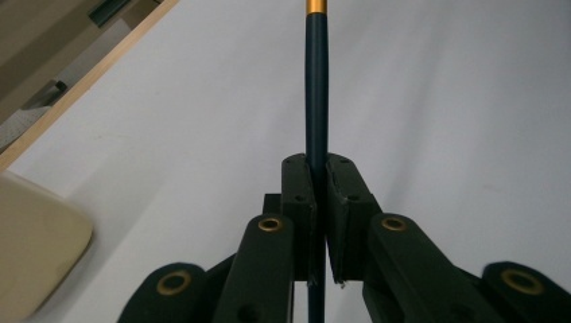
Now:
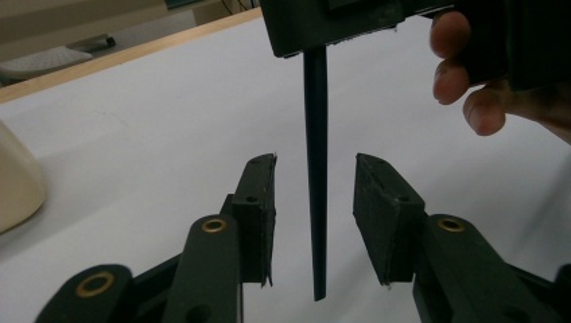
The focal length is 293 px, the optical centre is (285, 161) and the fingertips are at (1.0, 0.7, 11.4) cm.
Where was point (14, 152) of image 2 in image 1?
[49, 193]
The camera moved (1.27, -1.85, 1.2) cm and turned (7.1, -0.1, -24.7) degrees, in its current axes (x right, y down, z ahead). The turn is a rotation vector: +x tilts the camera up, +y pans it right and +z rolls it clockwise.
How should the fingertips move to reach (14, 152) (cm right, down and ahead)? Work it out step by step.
Same point in image 1: (49, 193)
Lens distortion: small
With the camera's turn undone = (49, 193) rotated by (-7.1, 0.1, 24.7) degrees = (50, 127)
Shift in x = 50 - 14 = 36 px
Pixels from centre = 50 - 285 = -235 px
Depth = (focal length * move right - pixels from centre * move ahead) / shift = (293 * 1.27 - (-235) * 1.2) / 36 = (372.11 - (-282)) / 36 = 654.11 / 36 = 18.2 cm
Right of the camera ≈ -17.1 cm
Down from the camera ≈ -0.6 cm
Offset = (right, down, depth) - fingertips = (-17.1, -0.6, 18.2) - (1.0, 0.7, 11.4) = (-18.1, -1.3, 6.8) cm
Would closing now pinch that exact spot? no
